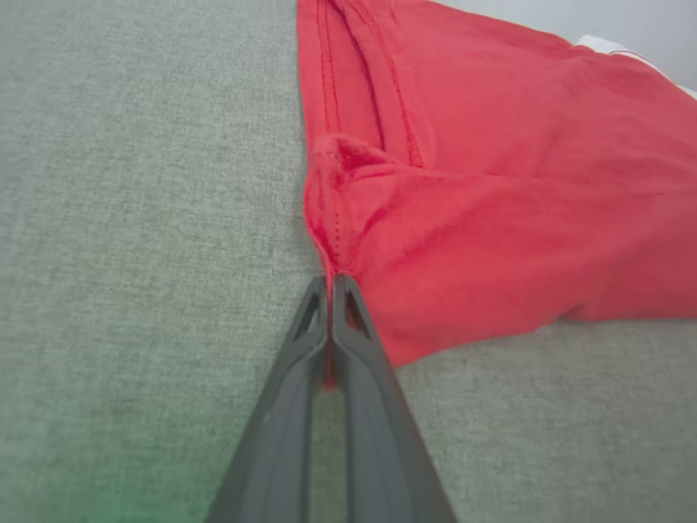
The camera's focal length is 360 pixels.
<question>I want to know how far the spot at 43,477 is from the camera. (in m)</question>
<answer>0.072 meters from the camera.</answer>
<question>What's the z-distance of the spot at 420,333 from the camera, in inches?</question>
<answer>Maybe 4.3 inches.</answer>
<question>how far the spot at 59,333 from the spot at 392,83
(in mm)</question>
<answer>They're about 170 millimeters apart.</answer>
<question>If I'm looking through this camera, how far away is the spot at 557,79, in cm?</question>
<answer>I'd say 22.6 centimeters.</answer>
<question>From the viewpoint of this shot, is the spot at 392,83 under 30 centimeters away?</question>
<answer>Yes</answer>
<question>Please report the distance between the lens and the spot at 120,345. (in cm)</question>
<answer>That's 9.0 centimeters.</answer>
